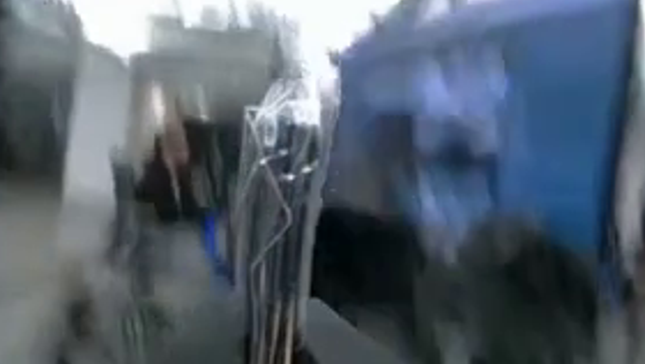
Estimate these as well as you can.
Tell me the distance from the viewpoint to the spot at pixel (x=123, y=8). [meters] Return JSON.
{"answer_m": 4.27}

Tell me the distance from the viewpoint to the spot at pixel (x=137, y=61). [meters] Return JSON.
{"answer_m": 4.30}

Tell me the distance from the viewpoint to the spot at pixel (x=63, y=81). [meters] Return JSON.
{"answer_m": 4.32}

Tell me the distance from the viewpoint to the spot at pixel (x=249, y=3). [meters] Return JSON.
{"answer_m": 4.27}

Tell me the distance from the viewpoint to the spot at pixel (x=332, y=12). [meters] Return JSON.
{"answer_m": 4.30}

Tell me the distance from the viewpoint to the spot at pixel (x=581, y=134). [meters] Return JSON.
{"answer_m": 0.80}

